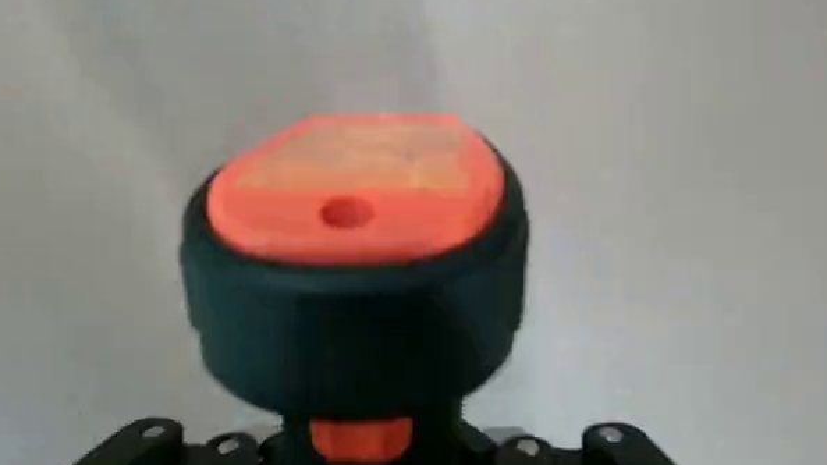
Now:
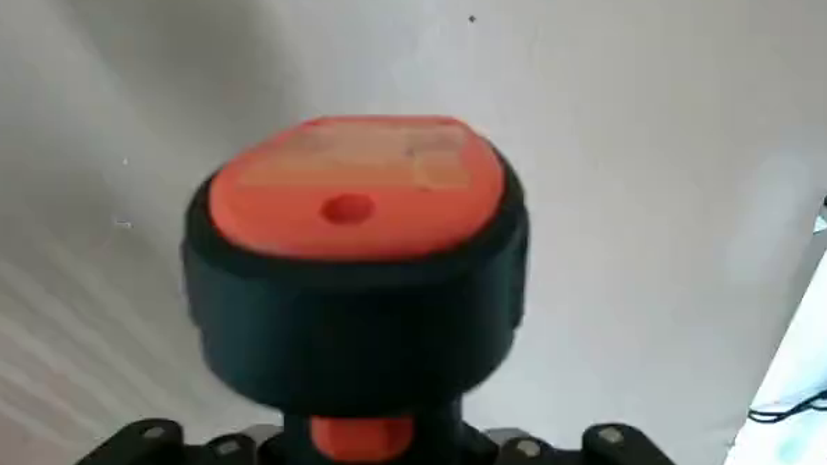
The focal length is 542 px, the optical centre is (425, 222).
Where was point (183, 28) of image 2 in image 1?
hidden
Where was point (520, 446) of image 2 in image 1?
on the gripper
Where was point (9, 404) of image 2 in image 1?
out of view
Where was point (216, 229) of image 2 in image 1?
on the gripper
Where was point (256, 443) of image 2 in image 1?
on the gripper
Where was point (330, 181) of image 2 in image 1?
moved
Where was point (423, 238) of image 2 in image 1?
moved
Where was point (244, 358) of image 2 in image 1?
on the gripper
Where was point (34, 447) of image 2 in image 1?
out of view
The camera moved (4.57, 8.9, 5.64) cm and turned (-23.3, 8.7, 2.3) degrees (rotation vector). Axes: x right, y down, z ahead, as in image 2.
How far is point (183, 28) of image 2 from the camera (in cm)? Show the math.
Match in image 1: hidden, so can't triangulate
Depth ≈ 24.3 cm
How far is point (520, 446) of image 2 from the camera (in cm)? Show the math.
Match in image 1: it moves with the camera, so can't triangulate
Depth ≈ 11.3 cm
